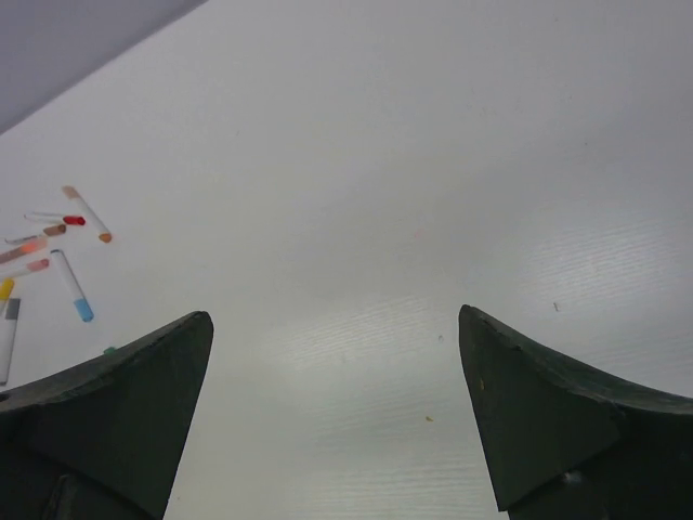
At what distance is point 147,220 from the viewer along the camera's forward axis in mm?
510

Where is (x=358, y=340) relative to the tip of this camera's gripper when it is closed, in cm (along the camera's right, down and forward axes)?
(1.4, 4.9, 22.6)

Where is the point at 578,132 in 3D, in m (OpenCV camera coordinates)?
(0.177, -0.100, 0.326)

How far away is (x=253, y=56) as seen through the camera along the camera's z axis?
479 mm

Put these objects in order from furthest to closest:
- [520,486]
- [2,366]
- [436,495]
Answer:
1. [2,366]
2. [436,495]
3. [520,486]

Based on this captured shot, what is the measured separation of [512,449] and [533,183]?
27.8cm

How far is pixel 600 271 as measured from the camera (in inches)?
12.02

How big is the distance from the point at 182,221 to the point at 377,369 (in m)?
0.282

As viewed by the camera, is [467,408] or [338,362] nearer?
[467,408]

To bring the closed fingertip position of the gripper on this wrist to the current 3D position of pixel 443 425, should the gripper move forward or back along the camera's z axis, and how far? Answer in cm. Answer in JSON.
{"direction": "forward", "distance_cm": 18.5}

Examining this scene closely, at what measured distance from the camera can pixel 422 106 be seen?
38.3 centimetres

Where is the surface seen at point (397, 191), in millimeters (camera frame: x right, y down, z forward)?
(44, -64, 381)

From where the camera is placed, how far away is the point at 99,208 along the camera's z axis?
1.813ft

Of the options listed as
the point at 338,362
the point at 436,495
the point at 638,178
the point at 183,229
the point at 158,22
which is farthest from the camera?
the point at 158,22

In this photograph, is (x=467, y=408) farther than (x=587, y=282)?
Yes

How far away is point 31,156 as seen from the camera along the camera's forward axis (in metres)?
0.637

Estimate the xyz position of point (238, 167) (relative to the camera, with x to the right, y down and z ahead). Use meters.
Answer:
(-0.119, -0.104, 0.463)

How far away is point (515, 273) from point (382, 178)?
14.3cm

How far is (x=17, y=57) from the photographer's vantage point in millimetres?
558

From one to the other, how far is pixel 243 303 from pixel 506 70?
1.059 feet

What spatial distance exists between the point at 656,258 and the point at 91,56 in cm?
69.3

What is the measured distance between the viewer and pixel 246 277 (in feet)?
1.433

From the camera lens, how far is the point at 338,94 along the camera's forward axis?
0.423m

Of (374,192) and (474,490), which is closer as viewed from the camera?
(474,490)

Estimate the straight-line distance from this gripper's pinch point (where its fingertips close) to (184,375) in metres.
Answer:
0.051

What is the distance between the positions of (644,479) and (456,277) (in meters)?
0.294

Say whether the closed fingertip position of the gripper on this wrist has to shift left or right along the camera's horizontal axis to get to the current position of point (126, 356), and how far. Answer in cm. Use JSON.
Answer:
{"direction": "left", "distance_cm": 4.6}
